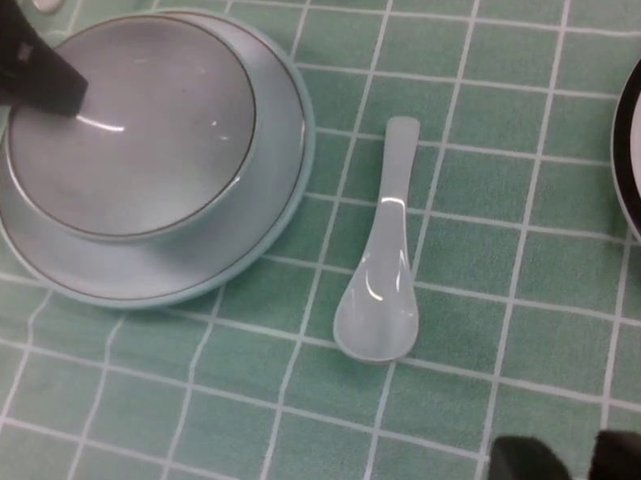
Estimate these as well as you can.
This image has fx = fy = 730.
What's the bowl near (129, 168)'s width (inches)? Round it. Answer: 5 inches
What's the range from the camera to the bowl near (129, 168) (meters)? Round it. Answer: 0.35 meters
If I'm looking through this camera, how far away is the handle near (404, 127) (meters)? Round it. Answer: 0.38 meters
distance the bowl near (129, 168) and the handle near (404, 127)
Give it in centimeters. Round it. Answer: 14 centimeters
